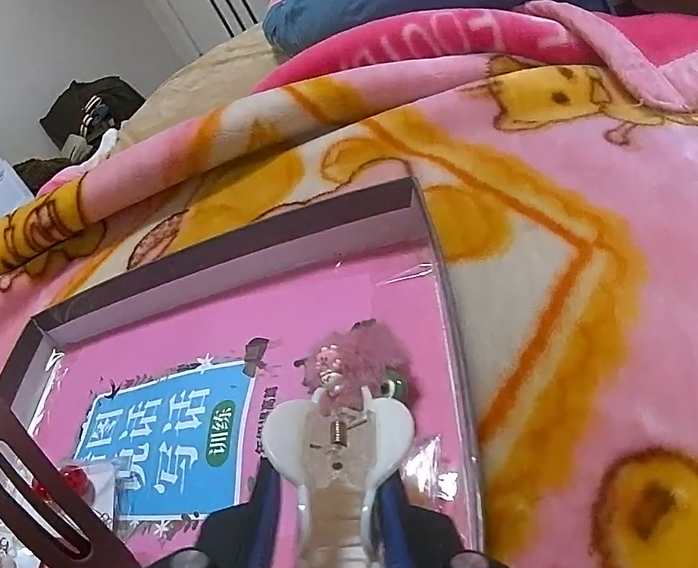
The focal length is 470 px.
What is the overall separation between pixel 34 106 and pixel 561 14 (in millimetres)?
2269

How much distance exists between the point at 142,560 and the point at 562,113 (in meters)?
0.37

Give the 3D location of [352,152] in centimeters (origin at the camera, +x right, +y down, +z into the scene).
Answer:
(0.4, -10.3, 35.2)

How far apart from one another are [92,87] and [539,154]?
7.341 feet

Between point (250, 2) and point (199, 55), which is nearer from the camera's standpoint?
point (250, 2)

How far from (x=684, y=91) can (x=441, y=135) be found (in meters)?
0.20

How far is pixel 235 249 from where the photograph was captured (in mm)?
268

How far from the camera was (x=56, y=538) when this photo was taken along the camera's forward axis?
0.454ft

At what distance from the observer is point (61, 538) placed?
5.66 inches

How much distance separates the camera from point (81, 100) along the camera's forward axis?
179.9 centimetres

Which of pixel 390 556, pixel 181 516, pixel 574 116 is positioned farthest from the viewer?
pixel 574 116

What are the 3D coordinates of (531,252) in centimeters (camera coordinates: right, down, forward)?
(9.1, -1.8, 22.0)

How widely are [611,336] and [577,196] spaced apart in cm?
9.5

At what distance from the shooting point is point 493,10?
348mm

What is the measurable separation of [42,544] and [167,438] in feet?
0.28

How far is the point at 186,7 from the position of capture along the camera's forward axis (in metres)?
2.68

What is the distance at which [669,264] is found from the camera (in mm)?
179

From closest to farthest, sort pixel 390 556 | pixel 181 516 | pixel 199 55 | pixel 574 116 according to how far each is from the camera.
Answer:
pixel 390 556 < pixel 181 516 < pixel 574 116 < pixel 199 55

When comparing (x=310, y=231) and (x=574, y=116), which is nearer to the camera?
(x=310, y=231)

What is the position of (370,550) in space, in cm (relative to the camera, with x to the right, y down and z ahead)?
(0.6, 6.2, 9.6)

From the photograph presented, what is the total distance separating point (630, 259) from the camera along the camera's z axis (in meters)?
0.19

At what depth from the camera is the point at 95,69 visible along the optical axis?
214.6 cm

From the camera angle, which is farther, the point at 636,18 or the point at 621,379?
the point at 636,18
